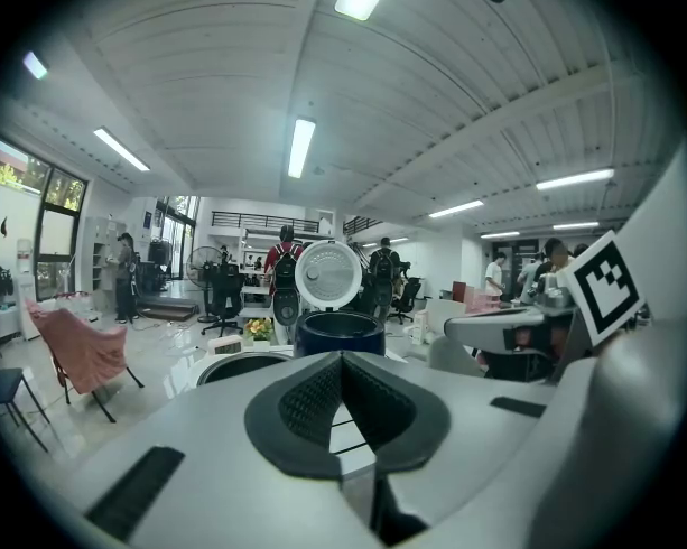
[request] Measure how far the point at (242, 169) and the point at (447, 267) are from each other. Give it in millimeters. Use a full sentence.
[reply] The distance of the point at (242, 169) from the point at (447, 267) is about 5701 mm.
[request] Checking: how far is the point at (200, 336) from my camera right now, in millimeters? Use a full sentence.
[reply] The point at (200, 336) appears at a camera distance of 1980 mm.
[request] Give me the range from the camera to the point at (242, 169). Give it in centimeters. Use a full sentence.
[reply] In this image, the depth of the point at (242, 169) is roughly 241.3 cm.
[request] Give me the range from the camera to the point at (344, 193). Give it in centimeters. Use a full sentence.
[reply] The camera is separated from the point at (344, 193) by 353.9 cm.
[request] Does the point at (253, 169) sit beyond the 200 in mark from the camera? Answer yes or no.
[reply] no
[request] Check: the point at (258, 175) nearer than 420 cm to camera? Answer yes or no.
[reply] yes
